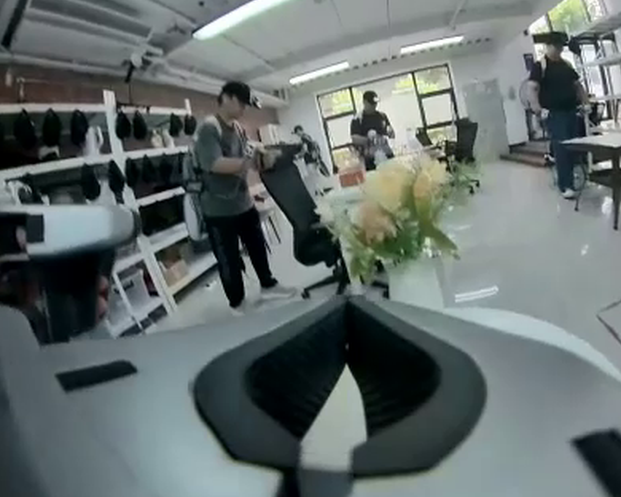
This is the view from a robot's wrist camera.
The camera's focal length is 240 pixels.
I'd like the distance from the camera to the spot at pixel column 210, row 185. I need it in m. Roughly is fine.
It's roughly 1.54 meters from the lens.

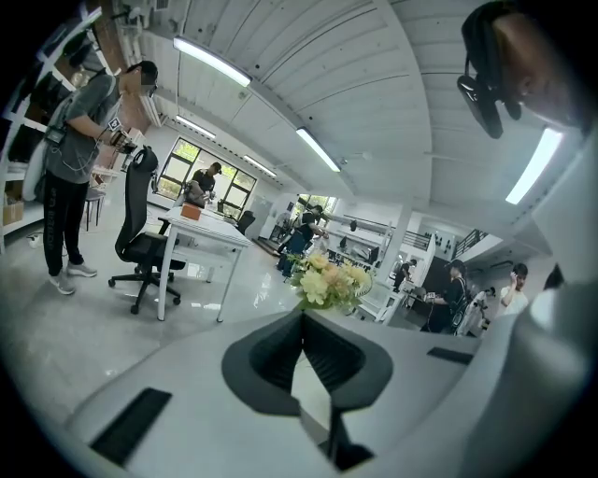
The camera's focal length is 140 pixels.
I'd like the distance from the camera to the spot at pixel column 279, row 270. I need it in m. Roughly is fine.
It's roughly 3.39 meters from the lens.

